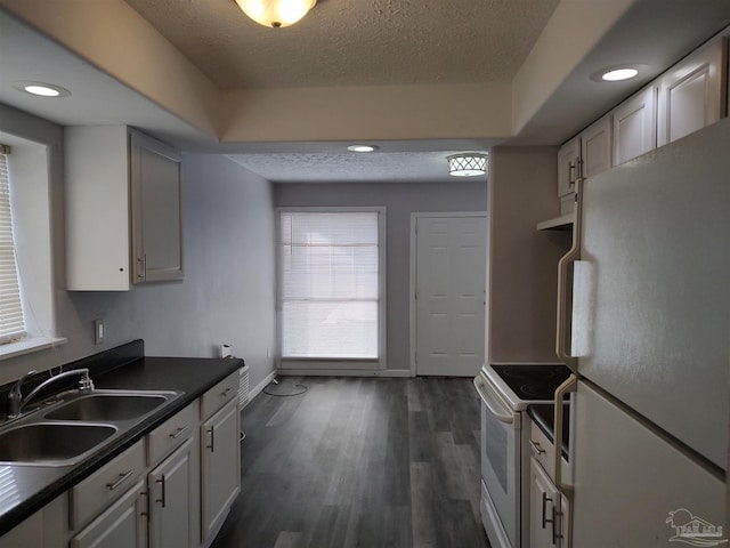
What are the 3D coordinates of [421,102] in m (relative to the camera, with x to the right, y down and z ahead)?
(0.30, -0.91, 2.43)

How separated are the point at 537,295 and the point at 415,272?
118 inches

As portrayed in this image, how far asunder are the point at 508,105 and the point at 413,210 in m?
3.20

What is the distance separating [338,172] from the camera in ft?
16.1

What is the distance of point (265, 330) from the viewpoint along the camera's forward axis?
5.24m

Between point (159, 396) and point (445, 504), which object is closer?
point (159, 396)

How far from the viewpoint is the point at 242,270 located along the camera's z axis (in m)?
4.44

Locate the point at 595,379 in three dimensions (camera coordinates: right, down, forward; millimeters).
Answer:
(538, 246, 1065)

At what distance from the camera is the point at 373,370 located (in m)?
5.70

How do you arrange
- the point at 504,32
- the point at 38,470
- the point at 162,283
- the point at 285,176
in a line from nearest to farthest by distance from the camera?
the point at 38,470
the point at 504,32
the point at 162,283
the point at 285,176

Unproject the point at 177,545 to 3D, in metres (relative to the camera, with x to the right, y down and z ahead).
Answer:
(-0.79, 1.14, 1.93)

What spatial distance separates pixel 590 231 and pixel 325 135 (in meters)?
1.67

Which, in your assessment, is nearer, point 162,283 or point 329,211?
point 162,283

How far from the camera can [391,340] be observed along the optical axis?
570 cm

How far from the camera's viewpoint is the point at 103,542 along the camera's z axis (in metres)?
1.44

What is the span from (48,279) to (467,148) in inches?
87.8

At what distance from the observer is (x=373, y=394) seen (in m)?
5.00

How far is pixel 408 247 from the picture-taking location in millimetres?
5645

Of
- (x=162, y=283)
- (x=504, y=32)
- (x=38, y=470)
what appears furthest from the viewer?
(x=162, y=283)

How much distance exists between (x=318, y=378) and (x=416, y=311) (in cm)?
146

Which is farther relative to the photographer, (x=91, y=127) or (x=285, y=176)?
(x=285, y=176)

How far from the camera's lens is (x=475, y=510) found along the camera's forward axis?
2.73 m

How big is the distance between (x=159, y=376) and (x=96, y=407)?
0.34m
